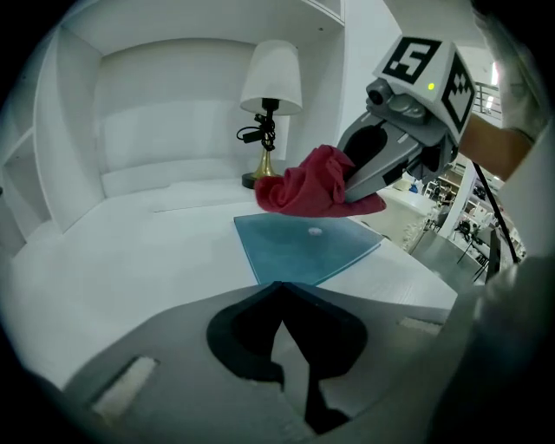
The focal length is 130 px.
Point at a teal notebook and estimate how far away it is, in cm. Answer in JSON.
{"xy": [288, 249], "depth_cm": 15.3}
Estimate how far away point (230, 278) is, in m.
0.110
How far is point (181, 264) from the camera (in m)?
0.114
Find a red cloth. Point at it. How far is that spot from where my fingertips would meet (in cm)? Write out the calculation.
Where the fingertips would meet: at (288, 280), depth: about 11.0 cm
Red cloth: at (310, 190), depth: about 10.8 cm
Forward = object depth - fingertip depth = 10.8 - 11.0 = -0.2 cm
Right of the fingertips: about 1.9 cm
Down from the fingertips: about -7.9 cm
Straight-line distance = sqrt(forward^2 + right^2 + down^2) = sqrt((-0.2)^2 + 1.9^2 + (-7.9)^2) = 8.1 cm
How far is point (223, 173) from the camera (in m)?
0.397
